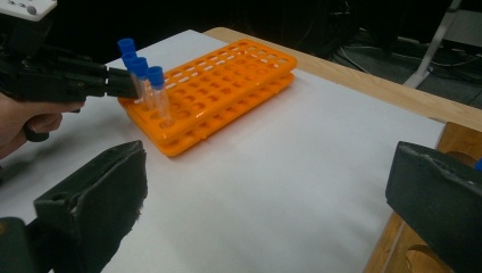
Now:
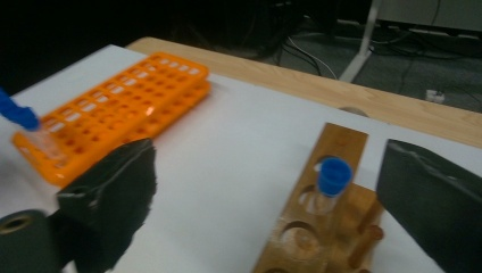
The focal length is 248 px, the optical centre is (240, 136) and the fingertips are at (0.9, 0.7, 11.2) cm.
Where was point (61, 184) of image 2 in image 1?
[160, 145]
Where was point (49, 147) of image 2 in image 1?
[163, 106]
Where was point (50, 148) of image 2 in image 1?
[163, 108]
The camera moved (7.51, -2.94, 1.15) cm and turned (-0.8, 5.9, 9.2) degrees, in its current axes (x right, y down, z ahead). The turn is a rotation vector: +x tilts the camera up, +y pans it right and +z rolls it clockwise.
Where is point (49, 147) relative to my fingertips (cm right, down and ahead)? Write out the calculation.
In image 1: (163, 106)
Lens distortion: small
Without the rotation = (163, 106) rotated by (0.8, -5.9, -9.2) degrees = (130, 117)
Shift in x = 130 - 49 = 81 px
Pixels from centre = 130 - 240 = -110 px
Depth = (focal length * move right - pixels from centre * move ahead) / shift = (248 * 7.51 - (-110) * 1.15) / 81 = (1862.48 - (-126.5)) / 81 = 1988.98 / 81 = 24.6 cm
Right of the camera: about -19.2 cm
Down from the camera: about 1.1 cm
Offset = (right, down, depth) - fingertips = (-19.2, 1.1, 24.6) - (0.9, 0.7, 11.2) = (-20.1, 0.4, 13.4) cm
Between the fingers? no
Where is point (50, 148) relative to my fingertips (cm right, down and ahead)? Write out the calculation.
In image 1: (163, 108)
Lens distortion: small
Without the rotation = (163, 108) rotated by (0.8, -5.9, -9.2) degrees = (130, 119)
Shift in x = 130 - 50 = 80 px
Pixels from centre = 130 - 240 = -110 px
Depth = (focal length * move right - pixels from centre * move ahead) / shift = (248 * 7.51 - (-110) * 1.15) / 80 = (1862.48 - (-126.5)) / 80 = 1988.98 / 80 = 24.9 cm
Right of the camera: about -19.3 cm
Down from the camera: about 1.3 cm
Offset = (right, down, depth) - fingertips = (-19.3, 1.3, 24.9) - (0.9, 0.7, 11.2) = (-20.2, 0.6, 13.7) cm
Between the fingers? no
